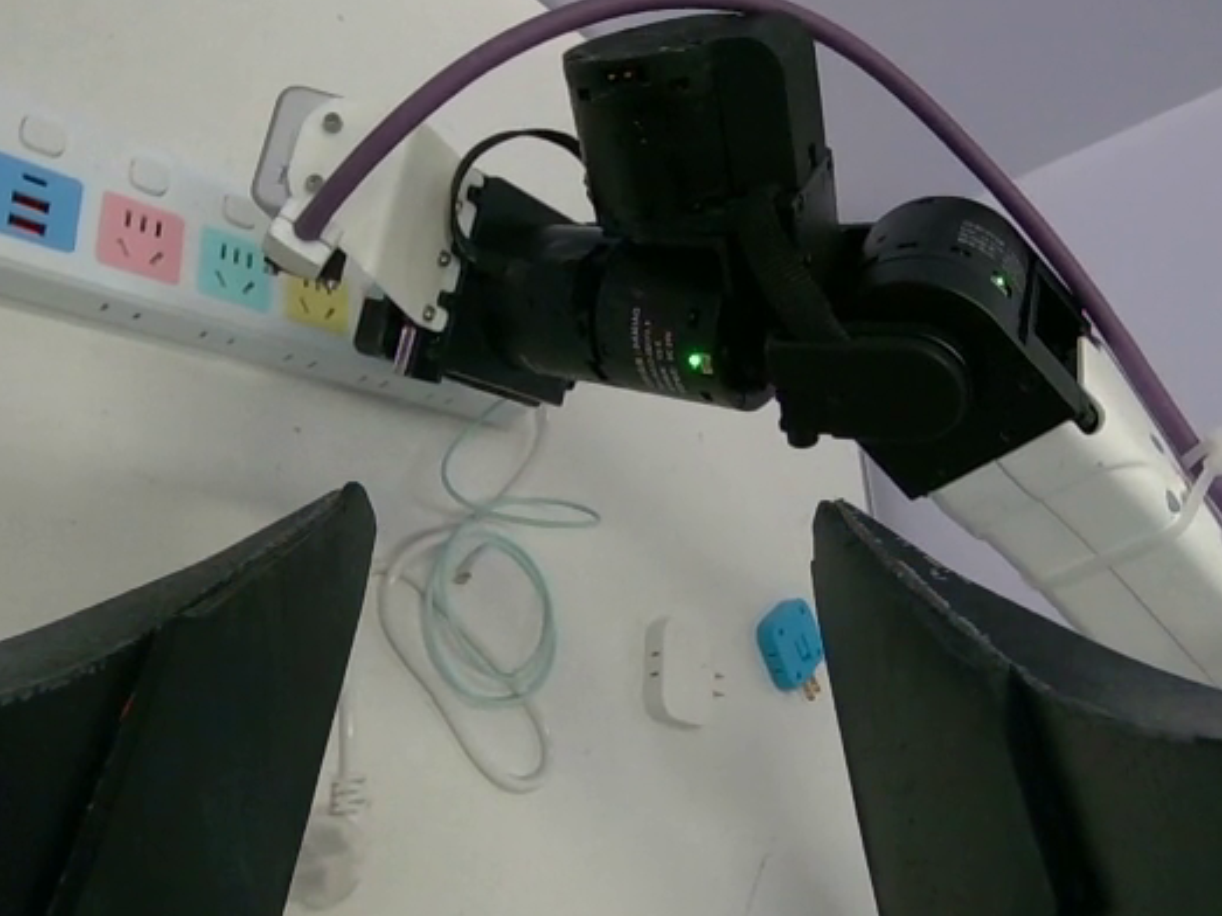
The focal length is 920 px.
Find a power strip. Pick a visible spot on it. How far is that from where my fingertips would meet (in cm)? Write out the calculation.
Where the fingertips would meet: pixel (588, 516), depth ≈ 14.9 cm
Power strip: pixel (50, 213), depth ≈ 35.4 cm
Ahead = object depth − fingertip depth = 35.4 − 14.9 = 20.5 cm
Right of the fingertips ≈ -21.9 cm
Down from the fingertips ≈ -9.4 cm
Distance = √(ahead² + right² + down²) = √(20.5² + (-21.9)² + (-9.4)²) = 31.4 cm
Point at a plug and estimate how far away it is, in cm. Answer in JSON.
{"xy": [793, 648], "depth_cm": 69.3}
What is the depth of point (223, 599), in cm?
9.7
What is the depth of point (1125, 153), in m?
0.890
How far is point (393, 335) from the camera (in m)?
0.329
